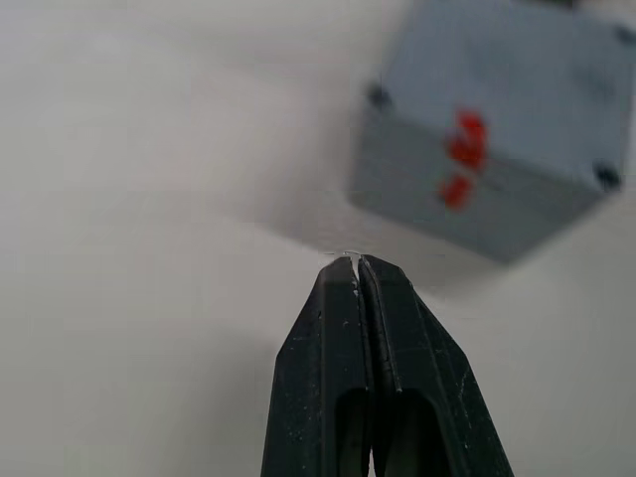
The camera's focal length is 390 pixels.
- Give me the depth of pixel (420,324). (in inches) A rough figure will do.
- 3 in
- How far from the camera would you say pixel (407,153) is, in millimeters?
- 126 mm
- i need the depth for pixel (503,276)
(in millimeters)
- 151 mm
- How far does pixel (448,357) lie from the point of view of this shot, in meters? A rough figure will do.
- 0.06 m
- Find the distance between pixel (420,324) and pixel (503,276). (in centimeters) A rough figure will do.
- 10 cm
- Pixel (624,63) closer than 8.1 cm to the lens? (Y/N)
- N
